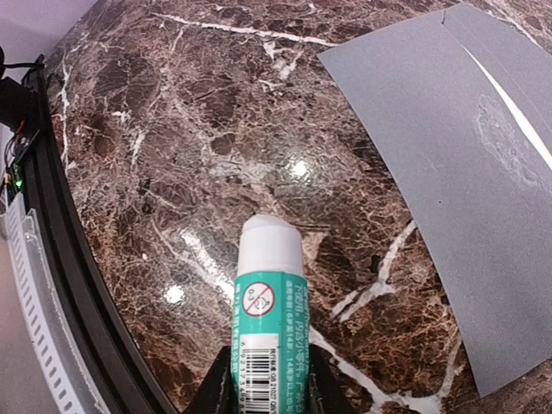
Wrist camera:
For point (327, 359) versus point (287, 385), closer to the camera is point (287, 385).
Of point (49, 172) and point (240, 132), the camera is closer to point (240, 132).
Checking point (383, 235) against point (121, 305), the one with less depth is point (383, 235).
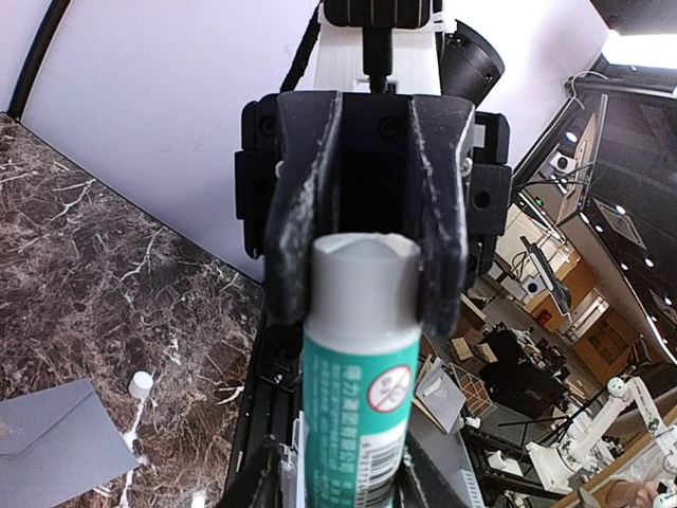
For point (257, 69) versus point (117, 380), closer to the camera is point (117, 380).
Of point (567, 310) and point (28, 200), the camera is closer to point (28, 200).
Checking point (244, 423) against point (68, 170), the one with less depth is point (244, 423).
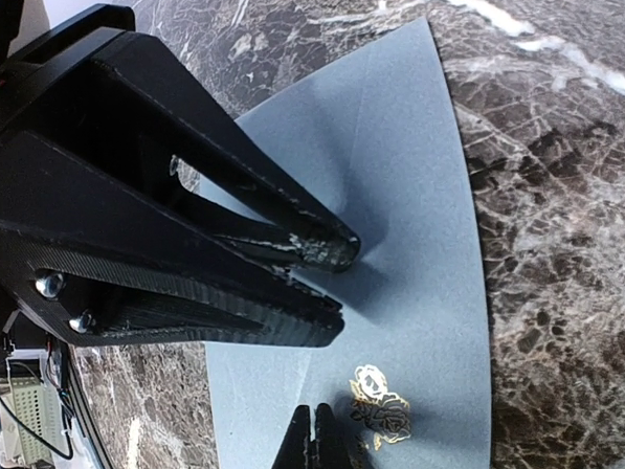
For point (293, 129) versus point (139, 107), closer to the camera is point (139, 107).
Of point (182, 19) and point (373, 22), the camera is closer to point (373, 22).
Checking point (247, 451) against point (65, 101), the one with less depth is point (65, 101).
